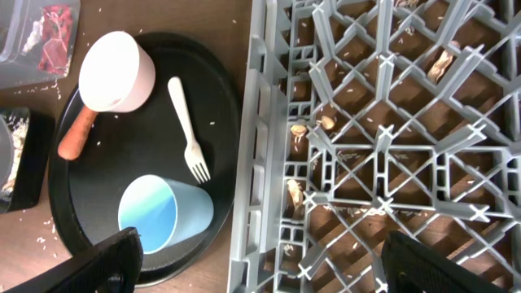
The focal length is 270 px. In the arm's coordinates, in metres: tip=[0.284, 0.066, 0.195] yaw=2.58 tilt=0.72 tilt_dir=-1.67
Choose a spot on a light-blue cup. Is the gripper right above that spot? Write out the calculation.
Light-blue cup: pixel (165, 206)
Where the gripper would land: (328, 215)
Error right in the picture ≈ -0.179 m
Error up in the picture ≈ 0.007 m
Picture right, in the arm's axes = (cos(yaw), sin(yaw)) = (cos(2.58), sin(2.58)) = (-0.846, 0.533)
Picture up, in the arm's axes = (-sin(yaw), cos(yaw)) = (-0.533, -0.846)
Move = error right × picture right + error up × picture up = -0.179 × (-0.846, 0.533) + 0.007 × (-0.533, -0.846) = (0.148, -0.101) m
Target = tip + move = (0.284, 0.066) + (0.148, -0.101) = (0.432, -0.035) m
Distance to move = √(0.148² + (-0.101)²) = 0.179 m
Lined up (within 0.02 m)? 0.179 ≥ 0.02, so no
